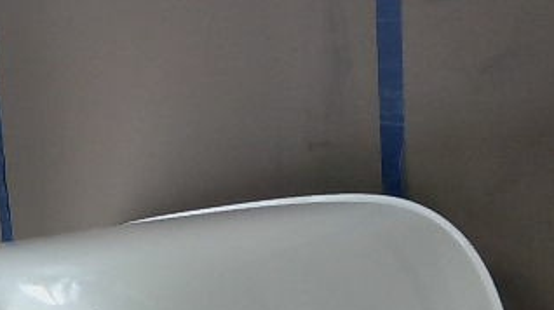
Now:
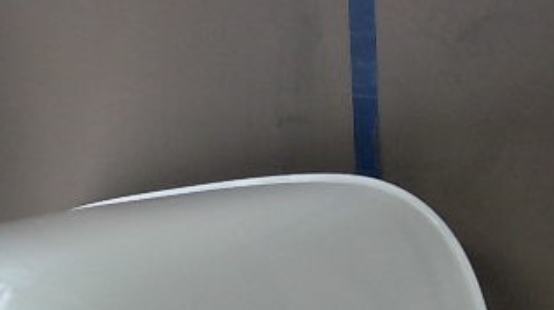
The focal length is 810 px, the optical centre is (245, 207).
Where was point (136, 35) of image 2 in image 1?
[171, 65]
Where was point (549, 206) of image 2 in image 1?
out of view
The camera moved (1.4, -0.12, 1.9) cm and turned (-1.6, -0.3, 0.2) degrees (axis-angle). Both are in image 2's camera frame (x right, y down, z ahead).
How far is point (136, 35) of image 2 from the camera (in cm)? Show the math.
In image 1: (171, 65)
Lens distortion: small
Corrected for the turn = (171, 65) rotated by (1.6, 0.3, -0.2) degrees = (174, 42)
Disparity in x = 174 - 136 = 38 px
Pixels from centre = 174 - 245 = -71 px
Depth = (focal length * move right - pixels from centre * move ahead) / disparity = (810 * 1.4 - (-71) * 1.9) / 38 = (1134 - (-134.9)) / 38 = 1268.9 / 38 = 33.4 cm
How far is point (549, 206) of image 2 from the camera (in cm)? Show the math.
In image 1: out of view, so can't triangulate
Depth by eye ≈ 24.4 cm
